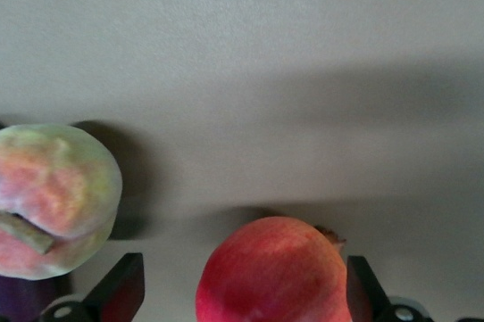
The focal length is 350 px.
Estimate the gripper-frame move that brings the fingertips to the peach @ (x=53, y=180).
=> You'd move 0.095 m to the left, 0.038 m up and 0.009 m forward.
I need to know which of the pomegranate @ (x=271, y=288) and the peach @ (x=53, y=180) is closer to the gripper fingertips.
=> The closer one is the pomegranate.
